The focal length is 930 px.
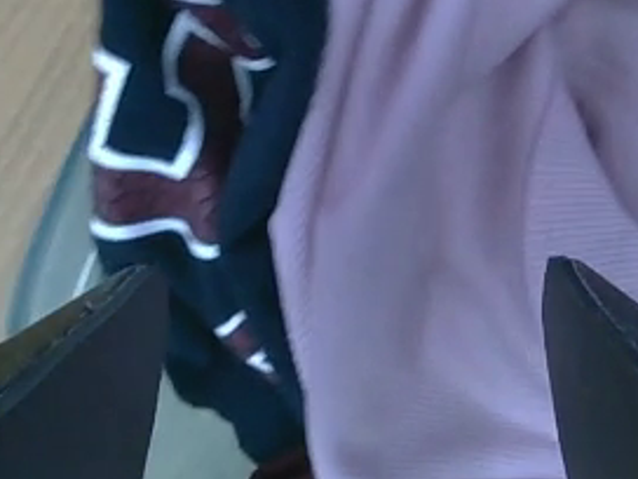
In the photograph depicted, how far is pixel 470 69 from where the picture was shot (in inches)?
7.39

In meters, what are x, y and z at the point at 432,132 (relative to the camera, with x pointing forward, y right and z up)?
(0.190, 0.024, 0.022)

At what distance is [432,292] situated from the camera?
0.200m

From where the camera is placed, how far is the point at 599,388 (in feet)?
0.372

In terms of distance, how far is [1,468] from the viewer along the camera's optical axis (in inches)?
3.58

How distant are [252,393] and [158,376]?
0.093m

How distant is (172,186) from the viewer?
0.203 meters

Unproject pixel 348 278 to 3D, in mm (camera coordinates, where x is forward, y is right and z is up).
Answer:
(197, 6, -8)

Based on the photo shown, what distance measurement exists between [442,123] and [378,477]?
0.257 ft

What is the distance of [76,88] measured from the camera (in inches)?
11.49

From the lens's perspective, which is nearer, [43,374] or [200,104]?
[43,374]

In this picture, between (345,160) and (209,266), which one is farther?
(209,266)

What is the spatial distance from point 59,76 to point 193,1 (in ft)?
0.420

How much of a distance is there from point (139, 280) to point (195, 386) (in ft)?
0.354

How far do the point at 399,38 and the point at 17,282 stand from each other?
17.0 centimetres

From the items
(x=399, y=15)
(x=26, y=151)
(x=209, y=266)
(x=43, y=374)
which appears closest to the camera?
(x=43, y=374)

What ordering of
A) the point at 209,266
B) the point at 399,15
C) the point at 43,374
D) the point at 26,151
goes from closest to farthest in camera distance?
the point at 43,374, the point at 399,15, the point at 209,266, the point at 26,151

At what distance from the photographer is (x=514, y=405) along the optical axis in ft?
0.660

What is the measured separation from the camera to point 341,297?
198 mm

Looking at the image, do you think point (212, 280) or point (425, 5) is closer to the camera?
point (425, 5)

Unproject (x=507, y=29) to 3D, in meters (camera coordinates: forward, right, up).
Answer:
(0.185, 0.039, 0.043)

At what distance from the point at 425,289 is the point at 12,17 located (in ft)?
0.557

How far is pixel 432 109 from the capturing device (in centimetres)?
18.8
